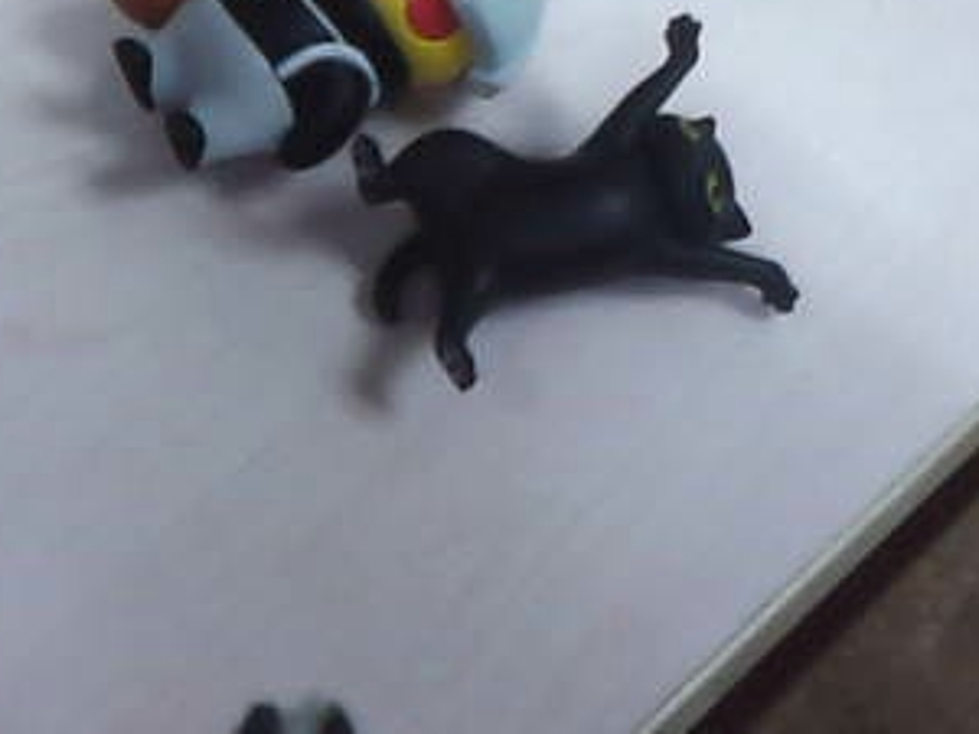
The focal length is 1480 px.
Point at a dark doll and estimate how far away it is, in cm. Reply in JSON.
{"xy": [641, 200], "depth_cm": 19.7}
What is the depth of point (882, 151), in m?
0.226
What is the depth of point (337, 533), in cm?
18.0
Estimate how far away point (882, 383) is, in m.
0.199
